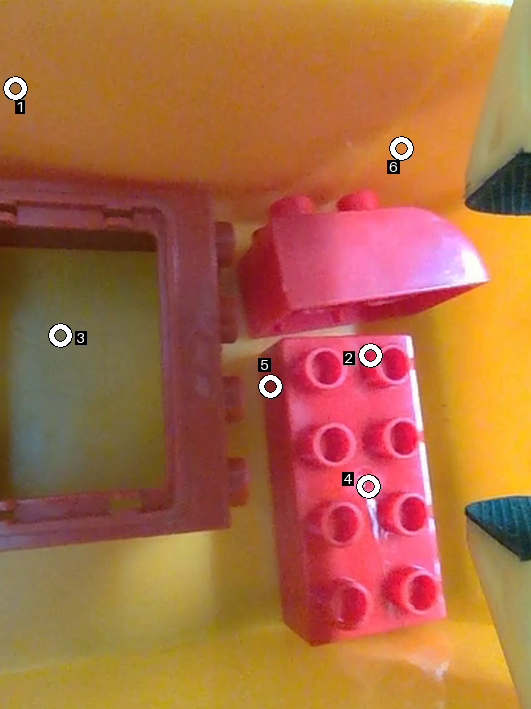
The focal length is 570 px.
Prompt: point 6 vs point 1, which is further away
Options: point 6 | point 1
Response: point 6

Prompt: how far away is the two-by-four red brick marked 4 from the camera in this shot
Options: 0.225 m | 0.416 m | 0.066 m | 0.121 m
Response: 0.121 m

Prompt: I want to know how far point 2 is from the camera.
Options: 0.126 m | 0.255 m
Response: 0.126 m

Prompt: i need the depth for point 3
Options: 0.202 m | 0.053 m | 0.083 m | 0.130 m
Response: 0.130 m

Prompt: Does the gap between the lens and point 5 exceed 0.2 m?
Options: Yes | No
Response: No

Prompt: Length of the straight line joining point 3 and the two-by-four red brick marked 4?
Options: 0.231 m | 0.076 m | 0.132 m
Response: 0.076 m

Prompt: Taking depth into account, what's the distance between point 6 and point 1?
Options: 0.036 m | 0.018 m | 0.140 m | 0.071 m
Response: 0.071 m

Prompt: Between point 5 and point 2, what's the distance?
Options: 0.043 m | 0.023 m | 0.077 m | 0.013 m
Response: 0.023 m

